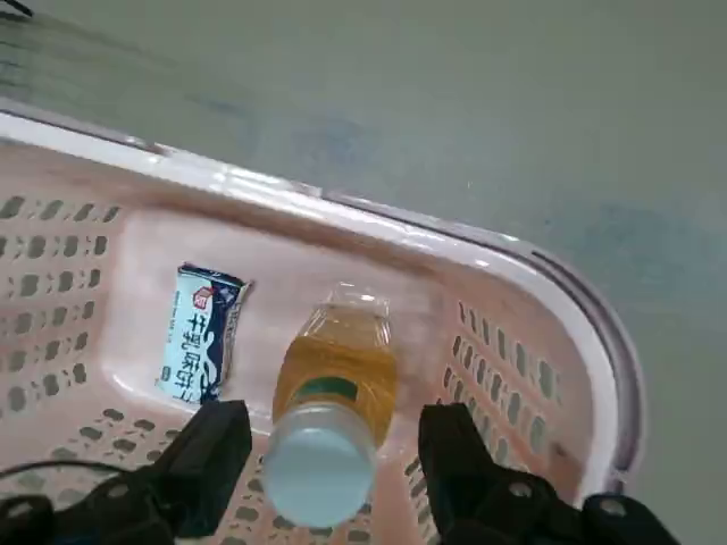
Determine whether the pink basket @ 512,341 is positioned farther from the camera than the packet @ 201,336. Write 1 for yes and 0 for no.
0

Determine whether pixel 231,250 is positioned farther from the camera than pixel 328,399. Write 1 for yes and 0 for no.
1

Determine whether pixel 43,441 is positioned farther from the camera than pixel 514,303. Write 1 for yes and 0 for no.
1

At what distance from the camera does pixel 323,126 appear? (in centimeters)
29.6 cm or so.

Camera-to-pixel 461,395 range? (in centimeters)
25.9 cm.

depth of pixel 86,302
(in centimeters)
Its depth is about 28.5 cm.

